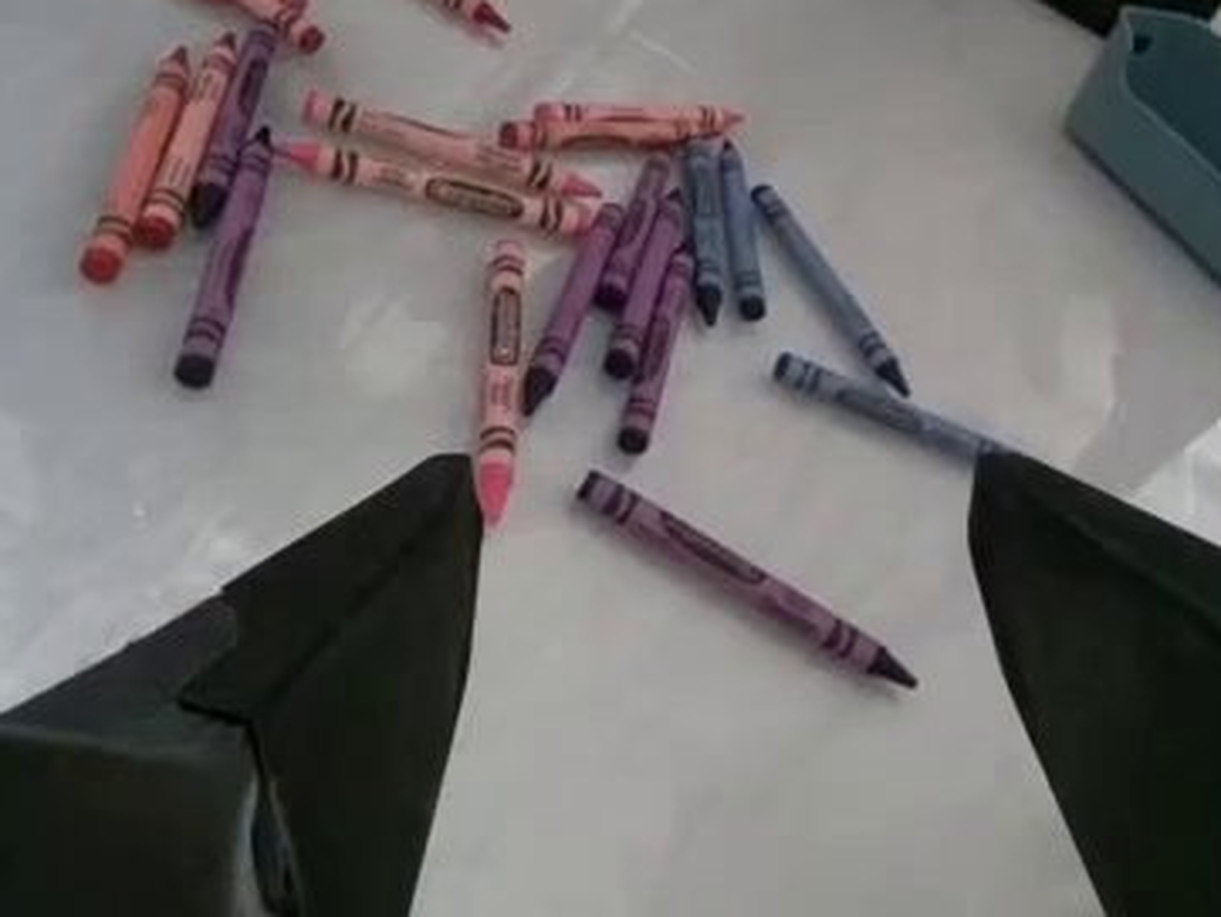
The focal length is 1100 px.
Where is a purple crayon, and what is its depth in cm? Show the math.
Location: (627, 509)
Edge pixels: (583, 481), (914, 685)
Size in the image = √((914 − 583)² + (685 − 481)²) = 389 px
Real size ≈ 8.5 cm
Distance from the camera = focal length × real size ÷ size in the image = 1100 × 8.5 ÷ 389 = 24.0 cm
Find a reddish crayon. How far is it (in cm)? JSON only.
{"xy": [160, 103], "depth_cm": 25.5}
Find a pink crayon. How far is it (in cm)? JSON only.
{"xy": [339, 116], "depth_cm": 28.9}
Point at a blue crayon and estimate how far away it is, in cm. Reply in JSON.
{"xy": [830, 289], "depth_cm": 33.5}
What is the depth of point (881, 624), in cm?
25.4
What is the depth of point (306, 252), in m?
0.256
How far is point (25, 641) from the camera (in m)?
0.170
